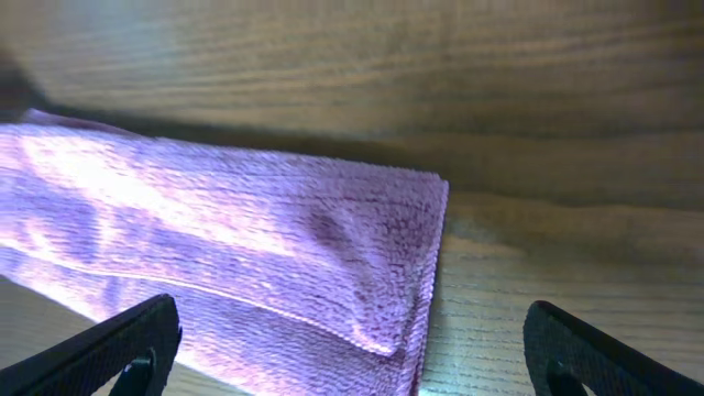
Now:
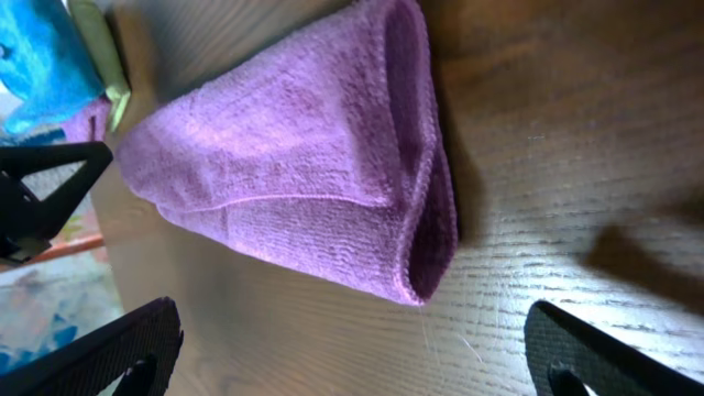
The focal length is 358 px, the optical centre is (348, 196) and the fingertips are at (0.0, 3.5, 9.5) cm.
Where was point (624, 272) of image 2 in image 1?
out of view
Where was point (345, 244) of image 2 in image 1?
[333, 379]
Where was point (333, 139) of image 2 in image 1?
[339, 271]
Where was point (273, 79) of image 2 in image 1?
[298, 197]
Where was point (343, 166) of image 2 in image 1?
[336, 298]
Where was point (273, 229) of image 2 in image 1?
[216, 332]
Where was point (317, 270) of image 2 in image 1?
[276, 394]
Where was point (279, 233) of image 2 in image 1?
[228, 341]
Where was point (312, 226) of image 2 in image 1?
[284, 345]
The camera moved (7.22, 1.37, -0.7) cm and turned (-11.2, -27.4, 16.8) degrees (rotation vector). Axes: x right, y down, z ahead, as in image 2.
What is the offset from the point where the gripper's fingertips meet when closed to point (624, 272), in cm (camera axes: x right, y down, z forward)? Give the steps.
Match in image 1: out of view, so can't triangulate
Depth: about 9.7 cm
Right of the camera = (x - centre x) * depth / focal length = (624 - 348) * 9.7 / 358 = 7.5 cm
Down from the camera = (y - centre y) * depth / focal length = (272 - 196) * 9.7 / 358 = 2.1 cm
From the fingertips = (right, down, depth) - fingertips = (7.5, 2.1, 9.7) - (0.0, 3.5, 9.5) = (7.5, -1.4, 0.2) cm
Between the fingers? no
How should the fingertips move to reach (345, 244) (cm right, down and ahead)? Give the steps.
Match in image 1: (333, 379)
Lens distortion: small
Corrected for the turn = (333, 379) rotated by (11.2, 27.4, -16.8) degrees = (556, 286)
Parallax in x = 556 - 345 = 211 px
Pixels from centre = 556 - 348 = 208 px
Depth = (focal length * move right - pixels from centre * move ahead) / parallax = (358 * 7.22 - 208 * (-0.7)) / 211 = (2584.76 - (-145.6)) / 211 = 2730.36 / 211 = 12.9 cm
Right of the camera = (x - centre x) * depth / focal length = (345 - 348) * 12.9 / 358 = -0.1 cm
Down from the camera = (y - centre y) * depth / focal length = (244 - 196) * 12.9 / 358 = 1.7 cm
From the fingertips = (right, down, depth) - fingertips = (-0.1, 1.7, 12.9) - (0.0, 3.5, 9.5) = (-0.1, -1.8, 3.4) cm
Between the fingers? no
